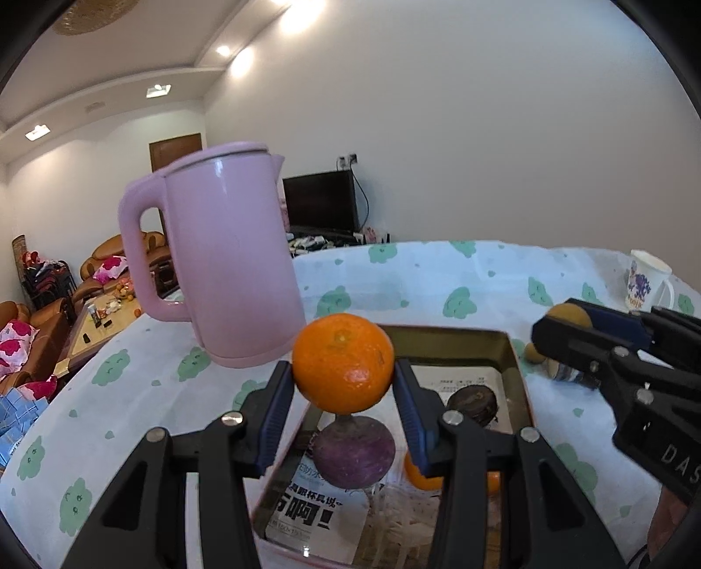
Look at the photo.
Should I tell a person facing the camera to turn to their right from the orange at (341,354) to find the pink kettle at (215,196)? yes
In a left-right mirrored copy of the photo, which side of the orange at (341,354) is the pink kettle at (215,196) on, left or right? right
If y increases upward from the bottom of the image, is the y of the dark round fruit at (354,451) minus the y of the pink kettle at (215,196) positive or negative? negative
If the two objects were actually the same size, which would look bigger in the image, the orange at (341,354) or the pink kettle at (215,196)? the orange
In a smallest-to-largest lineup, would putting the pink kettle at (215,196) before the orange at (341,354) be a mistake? yes
